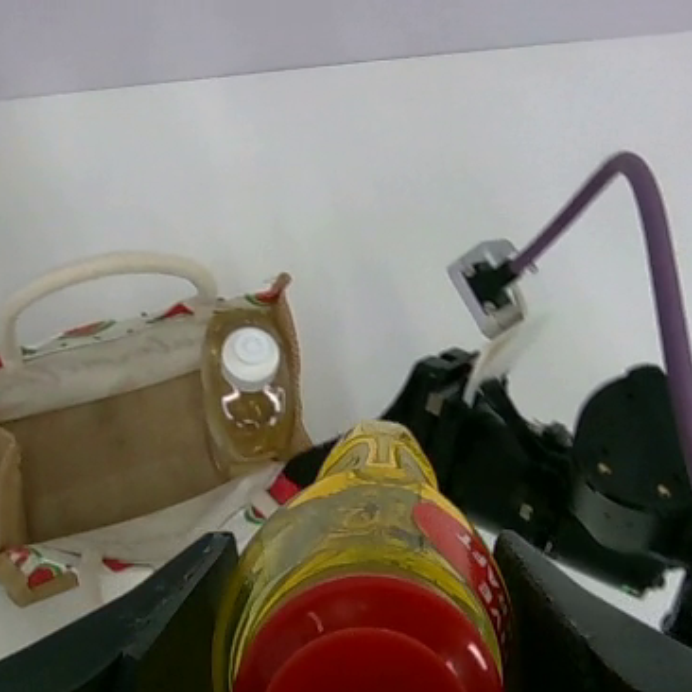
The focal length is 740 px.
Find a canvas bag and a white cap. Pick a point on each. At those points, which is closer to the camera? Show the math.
Canvas bag: at (84, 424), depth ≈ 54.1 cm
White cap: at (252, 350), depth ≈ 38.8 cm
Depths: 38.8 < 54.1
Closer: white cap
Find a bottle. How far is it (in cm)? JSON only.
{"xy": [365, 615], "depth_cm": 9.2}
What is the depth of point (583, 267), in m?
0.670
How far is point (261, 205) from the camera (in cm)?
61.5
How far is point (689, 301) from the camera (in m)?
0.688
